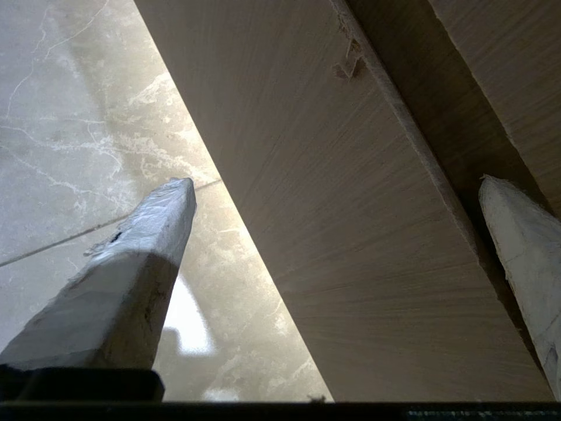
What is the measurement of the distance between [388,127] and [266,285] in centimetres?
45.9

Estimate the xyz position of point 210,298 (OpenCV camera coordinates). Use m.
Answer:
(-0.097, 0.124, 0.542)

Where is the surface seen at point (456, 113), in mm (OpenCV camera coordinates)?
(58, -32, 121)

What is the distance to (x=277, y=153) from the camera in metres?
0.22

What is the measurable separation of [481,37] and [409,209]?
6.3 cm

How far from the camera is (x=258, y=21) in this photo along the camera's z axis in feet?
0.60

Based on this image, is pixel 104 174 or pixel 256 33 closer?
pixel 256 33

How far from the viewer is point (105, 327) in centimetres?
7.2

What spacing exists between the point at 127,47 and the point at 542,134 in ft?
2.14

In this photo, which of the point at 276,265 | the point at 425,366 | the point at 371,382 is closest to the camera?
the point at 425,366

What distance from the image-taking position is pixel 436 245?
5.23 inches

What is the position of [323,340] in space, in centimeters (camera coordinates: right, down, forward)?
(3.4, 10.3, 29.7)

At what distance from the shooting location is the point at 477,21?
0.09 metres

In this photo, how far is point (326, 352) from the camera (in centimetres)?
30.5

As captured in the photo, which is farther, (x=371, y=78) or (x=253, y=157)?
(x=253, y=157)

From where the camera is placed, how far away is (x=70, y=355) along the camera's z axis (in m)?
0.07

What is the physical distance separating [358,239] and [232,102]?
0.14 meters

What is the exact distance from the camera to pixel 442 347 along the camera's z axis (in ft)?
0.51

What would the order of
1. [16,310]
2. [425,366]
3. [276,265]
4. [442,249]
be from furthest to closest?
[16,310] → [276,265] → [425,366] → [442,249]

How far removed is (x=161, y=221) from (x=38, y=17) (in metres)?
0.66

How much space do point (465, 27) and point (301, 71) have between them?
81 mm

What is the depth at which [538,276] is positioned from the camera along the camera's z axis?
0.268 feet
